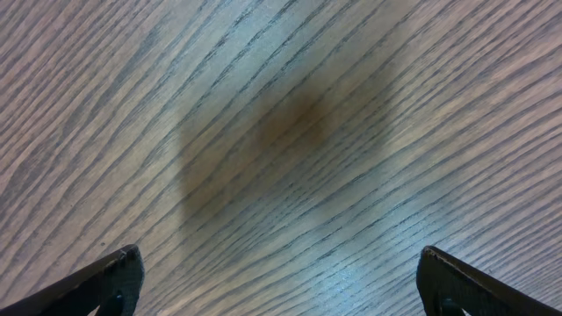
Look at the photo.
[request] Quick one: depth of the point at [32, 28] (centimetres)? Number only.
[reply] 13.9
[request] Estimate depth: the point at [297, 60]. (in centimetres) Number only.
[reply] 13.7
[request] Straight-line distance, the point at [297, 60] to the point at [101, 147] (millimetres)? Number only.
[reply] 114
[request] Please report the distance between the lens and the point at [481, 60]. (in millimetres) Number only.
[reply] 133
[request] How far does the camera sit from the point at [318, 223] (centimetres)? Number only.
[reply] 15.9
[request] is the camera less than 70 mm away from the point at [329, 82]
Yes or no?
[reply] no
